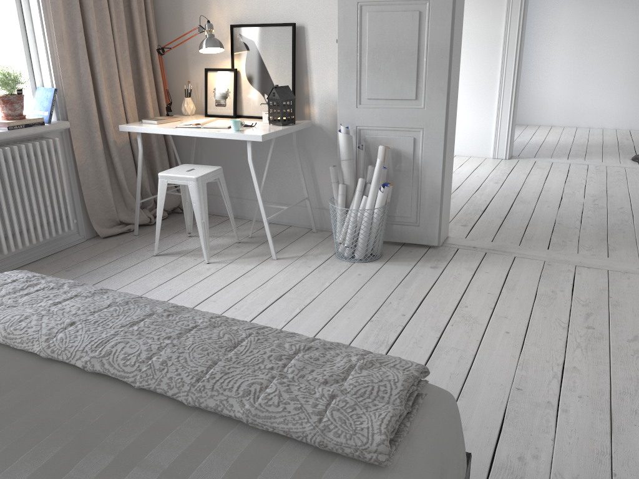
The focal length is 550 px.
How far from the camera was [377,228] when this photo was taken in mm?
3319

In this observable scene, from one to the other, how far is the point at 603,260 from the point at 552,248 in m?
0.31

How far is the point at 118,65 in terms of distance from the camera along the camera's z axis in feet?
12.3

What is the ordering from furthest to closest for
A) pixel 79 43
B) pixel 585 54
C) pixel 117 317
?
pixel 585 54 → pixel 79 43 → pixel 117 317

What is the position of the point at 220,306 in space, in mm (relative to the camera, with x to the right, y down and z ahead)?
(-509, 355, 2845)

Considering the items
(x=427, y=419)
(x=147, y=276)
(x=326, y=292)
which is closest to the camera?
(x=427, y=419)

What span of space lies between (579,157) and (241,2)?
4330 mm

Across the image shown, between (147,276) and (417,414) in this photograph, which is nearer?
(417,414)

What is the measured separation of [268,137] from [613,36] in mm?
6693

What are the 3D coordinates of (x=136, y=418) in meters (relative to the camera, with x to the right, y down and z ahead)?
(-0.38, 0.37, 1.14)

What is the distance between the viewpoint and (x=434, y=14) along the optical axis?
10.3 ft

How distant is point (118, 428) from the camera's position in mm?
1108

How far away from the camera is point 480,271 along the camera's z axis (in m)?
3.23

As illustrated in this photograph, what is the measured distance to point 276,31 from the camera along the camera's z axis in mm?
3606

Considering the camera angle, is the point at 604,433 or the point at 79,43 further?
the point at 79,43

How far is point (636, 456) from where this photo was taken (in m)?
1.79

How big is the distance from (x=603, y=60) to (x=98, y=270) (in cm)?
755

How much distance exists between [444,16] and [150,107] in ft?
6.96

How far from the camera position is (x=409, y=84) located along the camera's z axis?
3293 mm

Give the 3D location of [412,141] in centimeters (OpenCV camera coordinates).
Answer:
(57, -59, 340)

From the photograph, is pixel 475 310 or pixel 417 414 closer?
pixel 417 414

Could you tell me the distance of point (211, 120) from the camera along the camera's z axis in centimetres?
360

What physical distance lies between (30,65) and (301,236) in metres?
2.01
